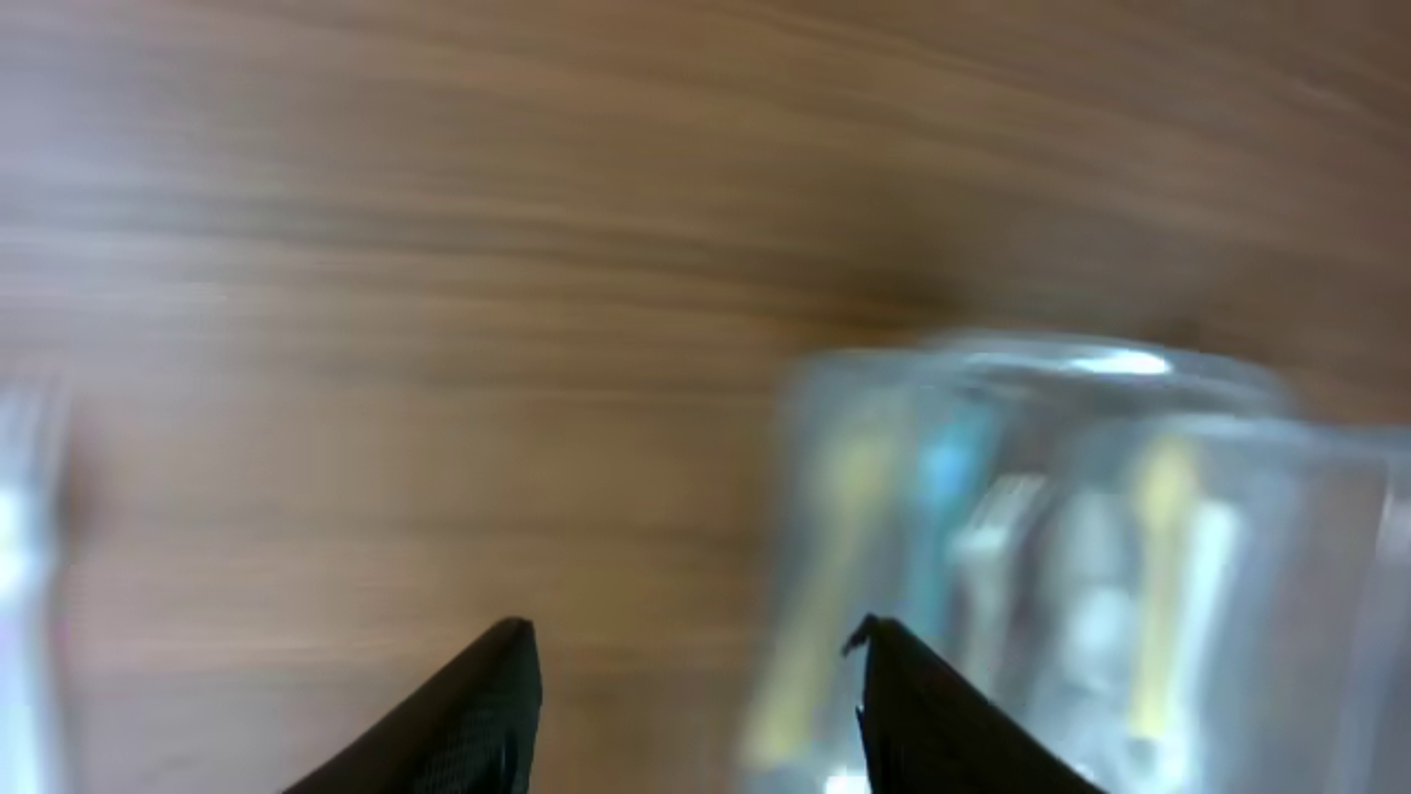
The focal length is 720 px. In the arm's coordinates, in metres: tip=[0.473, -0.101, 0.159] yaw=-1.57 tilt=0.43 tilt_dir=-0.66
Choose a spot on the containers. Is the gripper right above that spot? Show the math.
Containers: at (1059, 576)
Spot straight below the gripper: (575, 437)
Gap right in the image ≈ 0.217 m
Gap up in the image ≈ -0.073 m
Image right, in the arm's axes = (cos(yaw), sin(yaw)) = (cos(-1.57), sin(-1.57)) = (0.001, -1.000)
Image up, in the arm's axes = (-sin(yaw), cos(yaw)) = (1.000, 0.001)
Move = gap right × image right + gap up × image up = 0.217 × (0.001, -1.000) + (-0.073) × (1.000, 0.001) = (-0.073, -0.217) m
New position = tip + move = (0.473, -0.101) + (-0.073, -0.217) = (0.400, -0.318) m
Distance to move = √((-0.073)² + (-0.217)²) = 0.229 m
Lined up (within 0.02 m)? 0.229 ≥ 0.02, so no
